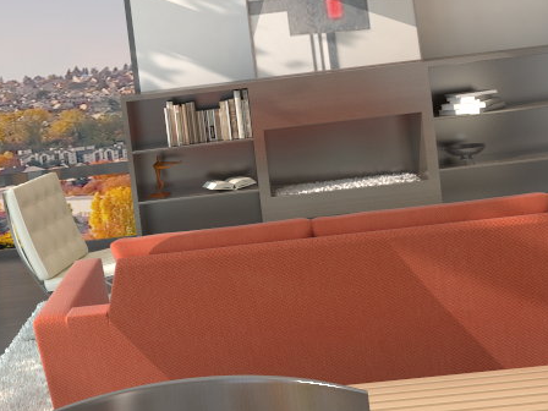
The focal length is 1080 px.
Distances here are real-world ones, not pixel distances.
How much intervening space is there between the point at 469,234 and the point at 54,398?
1.44 m

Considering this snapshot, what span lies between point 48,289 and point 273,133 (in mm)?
2521

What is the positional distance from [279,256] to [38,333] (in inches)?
32.2

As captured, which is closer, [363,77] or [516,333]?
[516,333]

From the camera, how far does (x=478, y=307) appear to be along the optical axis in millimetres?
3563

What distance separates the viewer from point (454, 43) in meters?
8.23

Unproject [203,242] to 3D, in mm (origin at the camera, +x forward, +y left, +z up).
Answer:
(3526, 229, -120)

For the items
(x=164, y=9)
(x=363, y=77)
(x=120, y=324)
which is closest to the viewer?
(x=120, y=324)

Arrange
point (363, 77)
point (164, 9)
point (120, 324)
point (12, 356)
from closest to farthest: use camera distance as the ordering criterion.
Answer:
point (120, 324), point (12, 356), point (363, 77), point (164, 9)

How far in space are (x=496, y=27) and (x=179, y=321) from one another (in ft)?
17.7

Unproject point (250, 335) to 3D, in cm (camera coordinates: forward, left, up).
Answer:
(355, 8, -42)

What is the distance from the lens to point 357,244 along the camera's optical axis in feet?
11.4

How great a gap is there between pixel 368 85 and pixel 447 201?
3.99 feet

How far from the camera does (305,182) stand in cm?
766

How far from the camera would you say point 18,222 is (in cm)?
553

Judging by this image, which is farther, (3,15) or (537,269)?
(3,15)

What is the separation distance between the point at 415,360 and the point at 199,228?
15.4ft

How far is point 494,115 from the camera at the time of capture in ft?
26.8

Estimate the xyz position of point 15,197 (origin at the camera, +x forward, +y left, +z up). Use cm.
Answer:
(551, 133, 4)

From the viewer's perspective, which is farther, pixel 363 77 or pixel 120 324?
pixel 363 77

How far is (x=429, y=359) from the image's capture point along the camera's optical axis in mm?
3617

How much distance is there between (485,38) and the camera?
8.23 m

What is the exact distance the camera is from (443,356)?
142 inches
